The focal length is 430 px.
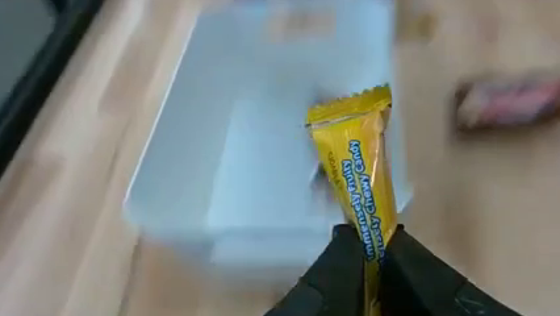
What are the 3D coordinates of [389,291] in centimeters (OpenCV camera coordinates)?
(2.2, 2.7, 8.3)

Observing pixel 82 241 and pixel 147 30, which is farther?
pixel 147 30

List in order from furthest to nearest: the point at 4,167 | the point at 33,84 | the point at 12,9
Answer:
the point at 12,9
the point at 33,84
the point at 4,167

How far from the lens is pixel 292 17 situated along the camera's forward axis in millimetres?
322

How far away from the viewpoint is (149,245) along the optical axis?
0.296 meters

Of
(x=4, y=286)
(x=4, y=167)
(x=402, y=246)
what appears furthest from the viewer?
(x=4, y=167)

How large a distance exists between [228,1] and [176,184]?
278mm

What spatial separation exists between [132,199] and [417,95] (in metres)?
0.230

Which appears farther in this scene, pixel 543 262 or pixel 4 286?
pixel 4 286

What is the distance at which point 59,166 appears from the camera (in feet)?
1.182

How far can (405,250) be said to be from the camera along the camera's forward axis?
0.285ft

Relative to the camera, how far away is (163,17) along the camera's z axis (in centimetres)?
47.4

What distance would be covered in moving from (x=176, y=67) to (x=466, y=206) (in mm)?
206

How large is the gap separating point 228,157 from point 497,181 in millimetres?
194

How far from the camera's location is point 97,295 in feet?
0.919

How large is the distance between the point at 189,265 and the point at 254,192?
0.209 feet

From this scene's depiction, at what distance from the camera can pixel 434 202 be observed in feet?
0.898

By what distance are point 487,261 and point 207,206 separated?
0.185 metres

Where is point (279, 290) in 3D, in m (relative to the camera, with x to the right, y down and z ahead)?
(0.000, 0.079, 0.255)

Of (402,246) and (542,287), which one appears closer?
(402,246)

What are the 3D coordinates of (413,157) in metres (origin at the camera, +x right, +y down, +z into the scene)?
(0.097, 0.000, 0.299)

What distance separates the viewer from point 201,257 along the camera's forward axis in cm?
21.9

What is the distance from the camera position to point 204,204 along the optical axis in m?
0.297
